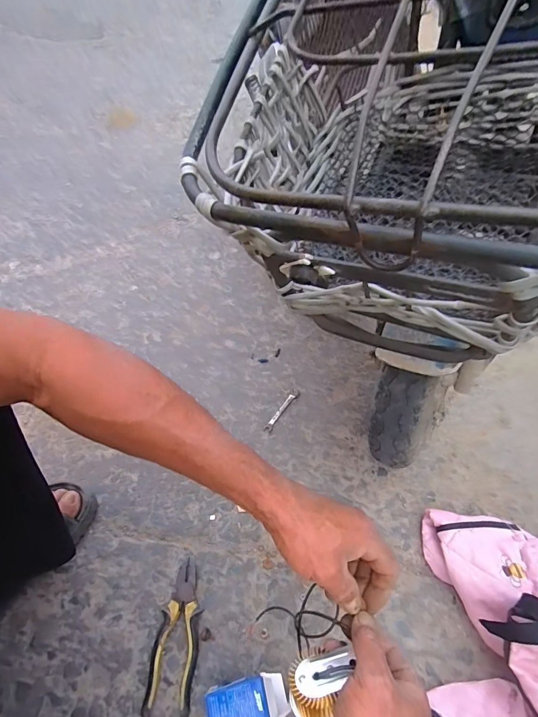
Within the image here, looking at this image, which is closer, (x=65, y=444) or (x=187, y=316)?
(x=65, y=444)

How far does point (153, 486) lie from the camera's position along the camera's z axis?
0.623 meters

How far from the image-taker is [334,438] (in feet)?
2.322

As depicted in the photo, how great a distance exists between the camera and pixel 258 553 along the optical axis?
1.827 feet

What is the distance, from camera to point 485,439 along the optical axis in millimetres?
725

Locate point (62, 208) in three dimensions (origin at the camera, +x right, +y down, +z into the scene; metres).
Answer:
(-0.607, -0.419, 1.204)

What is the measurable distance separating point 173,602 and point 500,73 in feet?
2.229

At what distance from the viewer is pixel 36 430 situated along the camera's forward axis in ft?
2.265

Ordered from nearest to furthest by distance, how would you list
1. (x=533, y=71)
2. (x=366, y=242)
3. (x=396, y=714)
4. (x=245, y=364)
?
(x=366, y=242) → (x=396, y=714) → (x=533, y=71) → (x=245, y=364)

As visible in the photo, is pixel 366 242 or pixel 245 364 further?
pixel 245 364

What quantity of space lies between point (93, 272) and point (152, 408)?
2.767 ft

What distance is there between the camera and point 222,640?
47.4 cm

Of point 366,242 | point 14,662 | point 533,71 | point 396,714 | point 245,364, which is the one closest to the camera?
point 366,242

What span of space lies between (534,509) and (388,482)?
0.893ft

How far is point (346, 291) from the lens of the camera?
0.812 feet

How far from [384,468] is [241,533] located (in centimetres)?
29.3

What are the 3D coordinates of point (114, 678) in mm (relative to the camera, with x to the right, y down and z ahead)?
(-209, 436, 446)

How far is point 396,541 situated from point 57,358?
56.4 centimetres

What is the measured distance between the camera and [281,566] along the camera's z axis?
21.38 inches

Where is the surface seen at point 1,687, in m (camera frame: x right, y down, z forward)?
(-0.352, 0.437, 0.437)

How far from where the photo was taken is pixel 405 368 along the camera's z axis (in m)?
0.433

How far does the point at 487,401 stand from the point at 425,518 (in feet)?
1.106

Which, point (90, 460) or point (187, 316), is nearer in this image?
point (90, 460)
